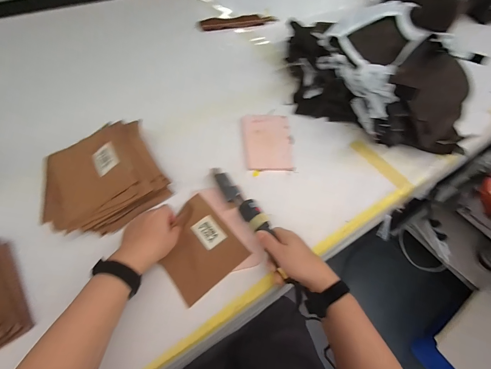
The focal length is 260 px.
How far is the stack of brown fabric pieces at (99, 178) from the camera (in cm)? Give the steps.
Opposite edges: (41, 219), (154, 158)
Physical span ≈ 25.1 cm
Span in pixels = √((154 - 41)² + (219 - 158)²) = 128 px
Distance from the camera = focal length × physical span / span in pixels = 260 × 25.1 / 128 = 51.0 cm
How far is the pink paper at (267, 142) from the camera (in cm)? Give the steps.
Opposite edges: (266, 114), (266, 170)
Physical span ≈ 13.8 cm
Span in pixels = 170 - 114 = 56 px
Distance from the camera = focal length × physical span / span in pixels = 260 × 13.8 / 56 = 64.1 cm
